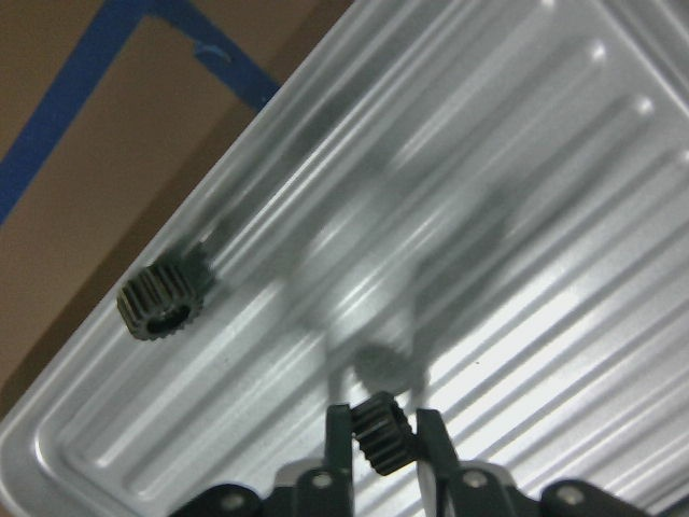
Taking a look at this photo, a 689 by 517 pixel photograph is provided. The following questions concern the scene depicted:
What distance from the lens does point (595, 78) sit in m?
0.128

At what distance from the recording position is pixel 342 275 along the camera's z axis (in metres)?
0.149

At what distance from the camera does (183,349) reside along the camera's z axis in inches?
6.29

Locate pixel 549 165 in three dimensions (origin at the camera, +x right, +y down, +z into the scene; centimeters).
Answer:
(5.5, -2.5, 13.6)

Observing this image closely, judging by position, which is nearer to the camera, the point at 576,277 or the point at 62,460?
the point at 576,277

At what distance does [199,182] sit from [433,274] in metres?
0.073

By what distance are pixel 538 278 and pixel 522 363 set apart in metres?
0.028

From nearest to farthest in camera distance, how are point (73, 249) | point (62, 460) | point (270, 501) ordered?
point (270, 501)
point (73, 249)
point (62, 460)

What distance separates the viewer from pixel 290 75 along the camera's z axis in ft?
0.438

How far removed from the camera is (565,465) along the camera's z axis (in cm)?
16.7

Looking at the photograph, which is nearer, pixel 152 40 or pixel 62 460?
pixel 152 40

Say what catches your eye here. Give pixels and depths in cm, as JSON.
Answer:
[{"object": "small dark bearing gear", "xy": [379, 430], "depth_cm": 13.9}, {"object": "ribbed silver tray", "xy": [517, 215], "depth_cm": 14.1}]

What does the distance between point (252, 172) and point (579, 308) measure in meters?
0.103

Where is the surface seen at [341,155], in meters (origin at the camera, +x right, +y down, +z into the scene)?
(-0.001, -0.028, 0.138)

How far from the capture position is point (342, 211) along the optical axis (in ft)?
0.469

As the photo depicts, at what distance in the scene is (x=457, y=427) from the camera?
164 millimetres

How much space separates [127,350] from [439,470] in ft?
0.341

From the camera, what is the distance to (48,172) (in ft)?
0.478
